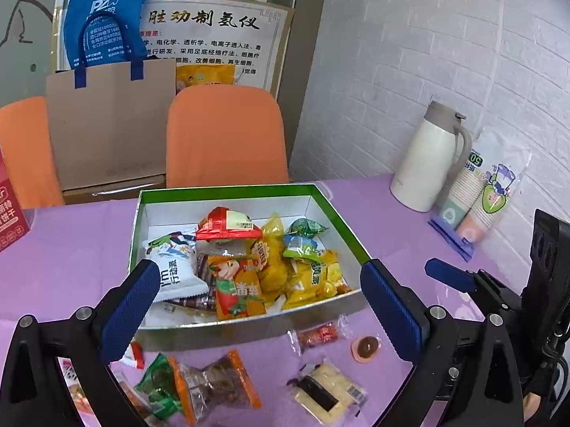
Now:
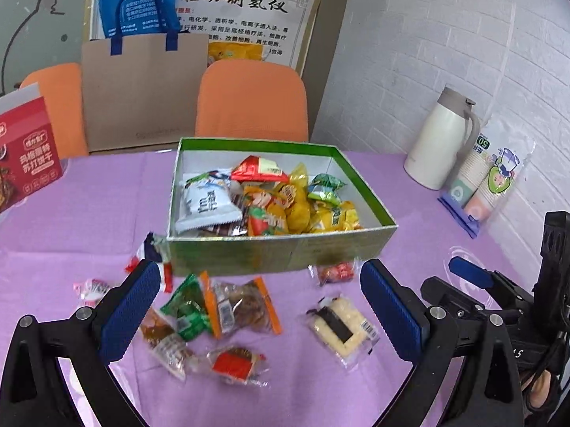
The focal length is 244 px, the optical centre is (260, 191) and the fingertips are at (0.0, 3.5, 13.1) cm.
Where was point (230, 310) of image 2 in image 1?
[201, 398]
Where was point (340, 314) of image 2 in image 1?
[324, 383]
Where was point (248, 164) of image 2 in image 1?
[215, 220]
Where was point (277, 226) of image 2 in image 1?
[249, 295]
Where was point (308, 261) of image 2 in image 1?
[287, 327]
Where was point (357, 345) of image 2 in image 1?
[342, 411]
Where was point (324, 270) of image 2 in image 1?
[305, 335]
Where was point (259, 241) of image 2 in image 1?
[229, 323]
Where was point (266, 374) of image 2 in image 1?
out of view
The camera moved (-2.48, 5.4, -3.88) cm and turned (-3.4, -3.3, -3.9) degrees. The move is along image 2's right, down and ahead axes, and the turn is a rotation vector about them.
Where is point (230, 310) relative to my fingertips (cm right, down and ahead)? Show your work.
In image 1: (201, 398)
Lens distortion: too large to triangulate
Estimated depth ≈ 19.4 cm
Right of the camera ≈ -2.6 cm
Down from the camera ≈ 10.4 cm
Offset = (right, down, depth) − fingertips = (-2.6, 10.4, 19.4) − (0.0, 3.5, 13.1) = (-2.6, 6.9, 6.3) cm
If I closed now, would that point be between the fingertips? no
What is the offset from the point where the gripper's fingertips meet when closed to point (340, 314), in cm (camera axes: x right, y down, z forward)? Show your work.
In image 1: (324, 383)
Lens distortion: too large to triangulate
Estimated depth ≈ 23.1 cm
Right of the camera ≈ 8.7 cm
Down from the camera ≈ 13.4 cm
Offset = (right, down, depth) − fingertips = (8.7, 13.4, 23.1) − (0.0, 3.5, 13.1) = (8.7, 9.9, 10.0) cm
If I closed now, would that point be between the fingertips? no
